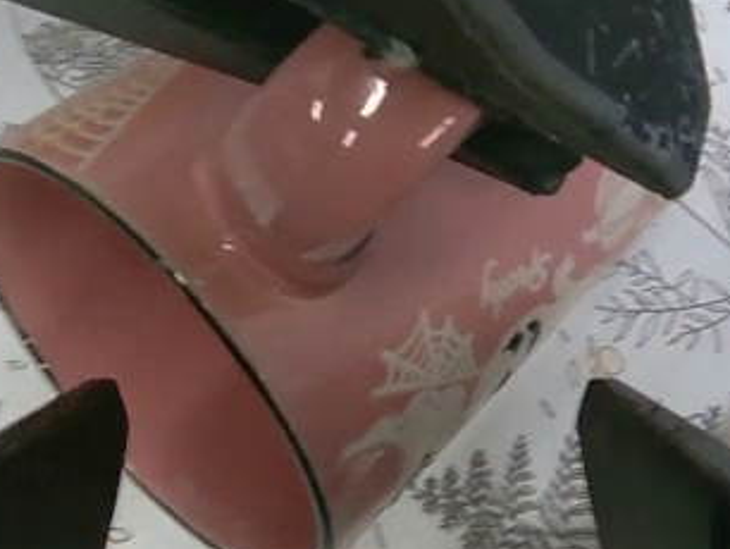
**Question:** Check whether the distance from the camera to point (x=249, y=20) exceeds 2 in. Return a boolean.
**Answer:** true

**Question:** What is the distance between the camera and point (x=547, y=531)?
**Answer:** approximately 9.4 in

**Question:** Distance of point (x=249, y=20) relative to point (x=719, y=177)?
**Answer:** approximately 8.0 in

